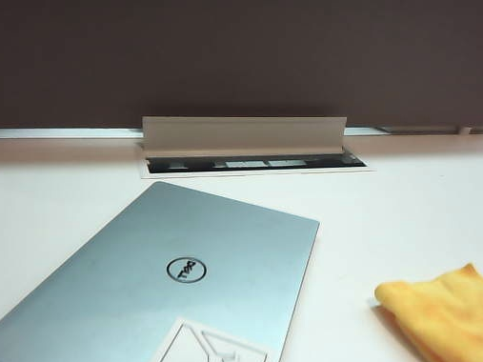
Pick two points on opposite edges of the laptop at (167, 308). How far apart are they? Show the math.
Actual span ≈ 22.8 cm
Endpoints: (50, 275), (284, 342)
Span in the image = √((284 − 50)² + (342 − 275)²) = 243 px
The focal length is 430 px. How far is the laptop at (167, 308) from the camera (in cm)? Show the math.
Distance from the camera = focal length × actual span / span in the image = 430 × 22.8 / 243 = 40.3 cm
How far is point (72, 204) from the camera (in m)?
0.57
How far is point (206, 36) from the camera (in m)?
0.70
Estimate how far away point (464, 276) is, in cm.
47.9
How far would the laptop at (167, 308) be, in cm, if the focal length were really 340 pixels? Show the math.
Distance from the camera = focal length × actual span / span in the image = 340 × 22.8 / 243 = 31.9 cm
